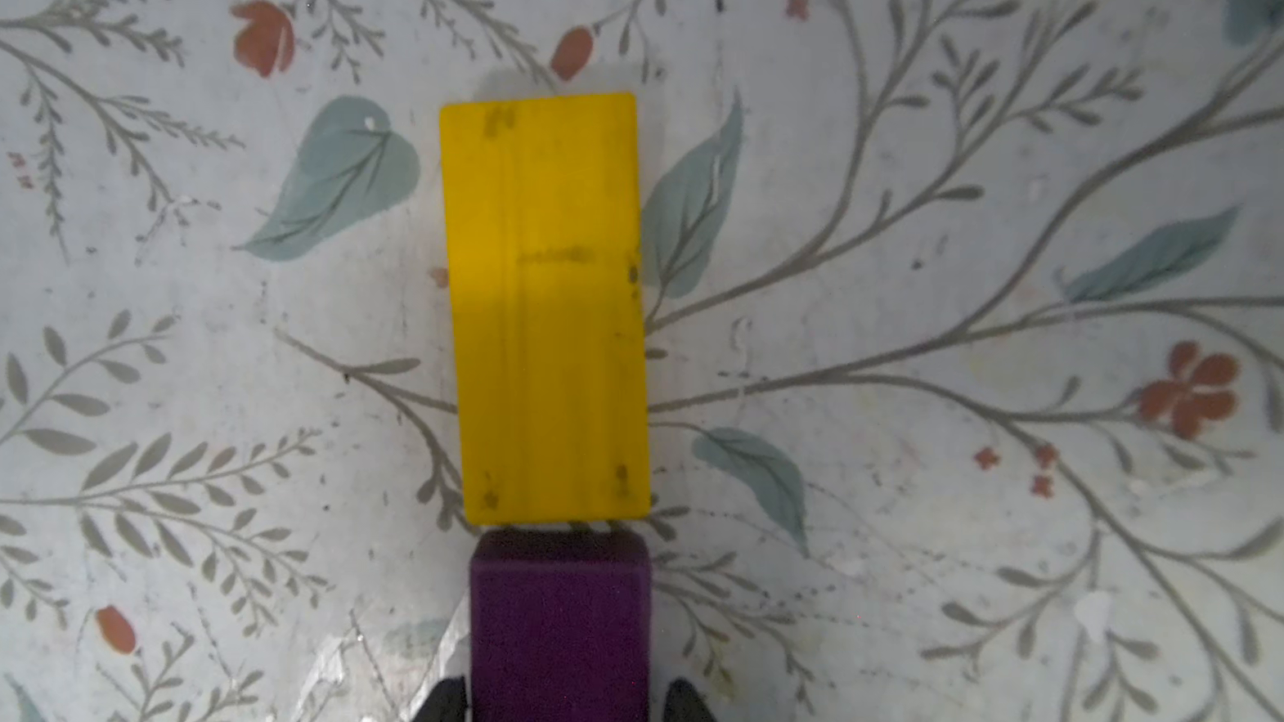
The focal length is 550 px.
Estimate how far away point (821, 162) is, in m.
0.093
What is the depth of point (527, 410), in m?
0.085
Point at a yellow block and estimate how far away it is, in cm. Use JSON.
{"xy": [548, 308], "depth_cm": 8.3}
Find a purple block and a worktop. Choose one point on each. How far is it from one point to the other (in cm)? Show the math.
Purple block: at (558, 701), depth ≈ 8.7 cm
Worktop: at (62, 344), depth ≈ 10.1 cm
Difference across the image ≈ 10.6 cm
Depth difference = 10.1 − 8.7 = 1.4 cm
Distance = √(difference across the image² + depth difference²) = √(10.6² + 1.4²) = 10.7 cm
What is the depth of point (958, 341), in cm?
9.5
